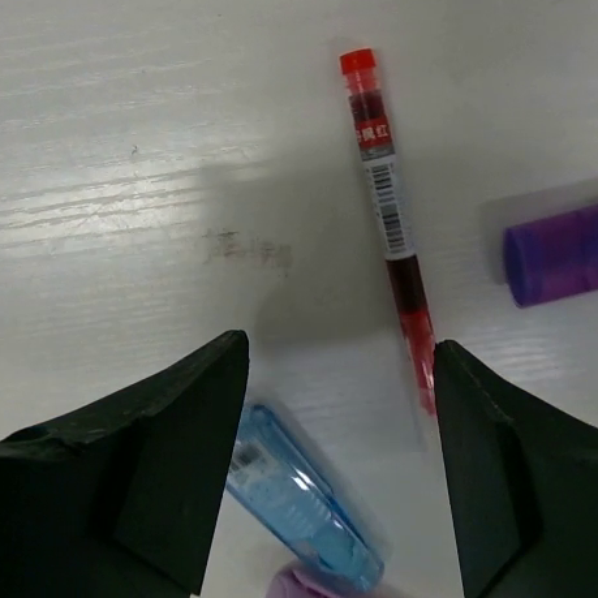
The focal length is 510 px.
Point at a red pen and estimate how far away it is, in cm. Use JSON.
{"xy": [374, 134], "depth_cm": 14.2}
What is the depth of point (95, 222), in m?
0.147
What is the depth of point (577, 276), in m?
0.150
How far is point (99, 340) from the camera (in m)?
0.157
